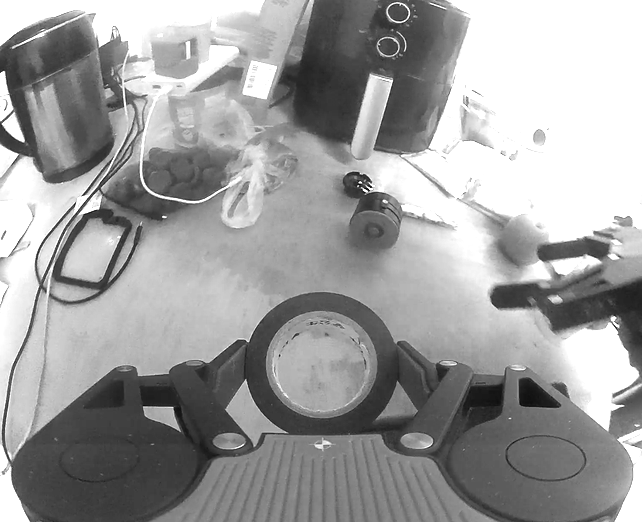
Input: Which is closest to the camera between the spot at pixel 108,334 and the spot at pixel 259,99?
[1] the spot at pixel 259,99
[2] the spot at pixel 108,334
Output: 2
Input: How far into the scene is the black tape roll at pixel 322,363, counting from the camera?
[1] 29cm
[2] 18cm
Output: 1
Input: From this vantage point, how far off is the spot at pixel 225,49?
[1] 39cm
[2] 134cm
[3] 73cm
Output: 1
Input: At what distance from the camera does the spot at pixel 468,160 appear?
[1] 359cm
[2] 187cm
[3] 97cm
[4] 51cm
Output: 4
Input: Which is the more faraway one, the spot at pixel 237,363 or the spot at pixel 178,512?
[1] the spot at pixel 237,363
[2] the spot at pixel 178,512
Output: 1
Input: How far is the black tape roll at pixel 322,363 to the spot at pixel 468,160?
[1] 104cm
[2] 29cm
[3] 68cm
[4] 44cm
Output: 4
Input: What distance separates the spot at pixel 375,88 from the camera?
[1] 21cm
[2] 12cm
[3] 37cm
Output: 3
